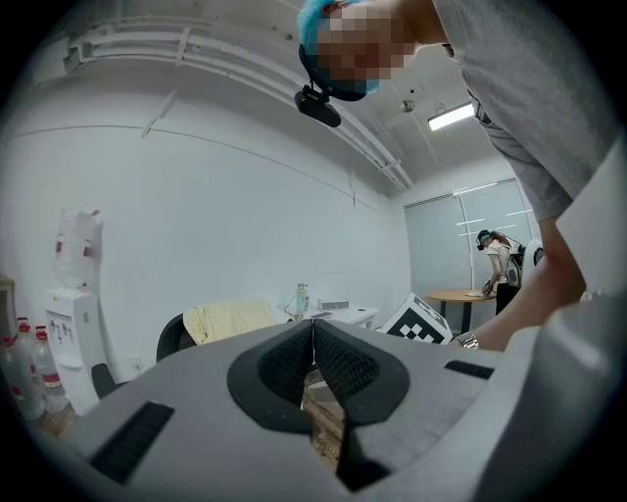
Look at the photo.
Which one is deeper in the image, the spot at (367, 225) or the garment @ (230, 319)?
spot at (367, 225)
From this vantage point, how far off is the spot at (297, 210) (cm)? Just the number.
143.9
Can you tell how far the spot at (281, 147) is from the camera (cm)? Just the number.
142.0
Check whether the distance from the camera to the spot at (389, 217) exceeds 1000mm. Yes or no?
yes
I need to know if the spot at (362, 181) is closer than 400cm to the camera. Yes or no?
yes
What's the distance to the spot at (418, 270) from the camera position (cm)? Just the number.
226.9
